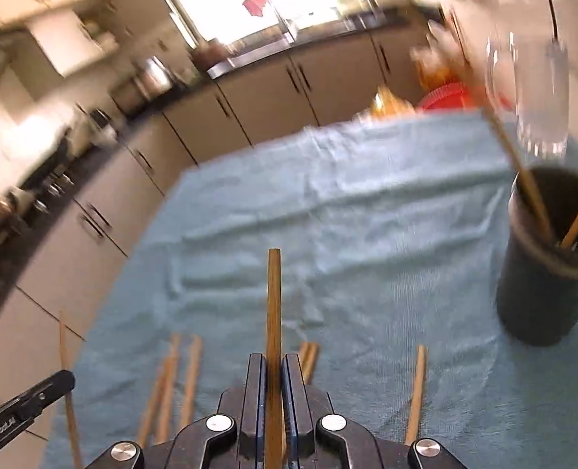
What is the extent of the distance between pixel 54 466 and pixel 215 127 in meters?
1.544

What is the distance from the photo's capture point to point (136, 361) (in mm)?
276

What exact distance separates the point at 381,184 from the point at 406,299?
0.159 meters

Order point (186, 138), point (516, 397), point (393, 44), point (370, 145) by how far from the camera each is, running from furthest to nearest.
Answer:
point (186, 138), point (393, 44), point (370, 145), point (516, 397)

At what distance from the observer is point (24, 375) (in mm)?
586

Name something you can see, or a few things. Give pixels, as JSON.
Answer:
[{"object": "dark cup", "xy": [558, 268]}, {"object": "clear glass mug", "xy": [538, 103]}]

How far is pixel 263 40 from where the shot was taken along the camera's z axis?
1590 mm

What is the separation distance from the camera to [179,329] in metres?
0.289

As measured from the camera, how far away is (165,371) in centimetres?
25.3

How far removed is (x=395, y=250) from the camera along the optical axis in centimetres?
26.7

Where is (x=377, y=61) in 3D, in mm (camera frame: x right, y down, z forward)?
(387, -764, 1144)

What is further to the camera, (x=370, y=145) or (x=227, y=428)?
(x=370, y=145)

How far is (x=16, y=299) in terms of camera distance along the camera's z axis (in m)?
0.633

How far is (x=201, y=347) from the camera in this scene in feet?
0.860

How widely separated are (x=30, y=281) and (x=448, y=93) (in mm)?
1365

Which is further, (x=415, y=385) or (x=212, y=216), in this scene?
(x=212, y=216)

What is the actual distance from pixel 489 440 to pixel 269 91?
57.43 inches

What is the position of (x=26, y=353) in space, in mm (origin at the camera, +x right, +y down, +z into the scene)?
(-793, 325, 617)
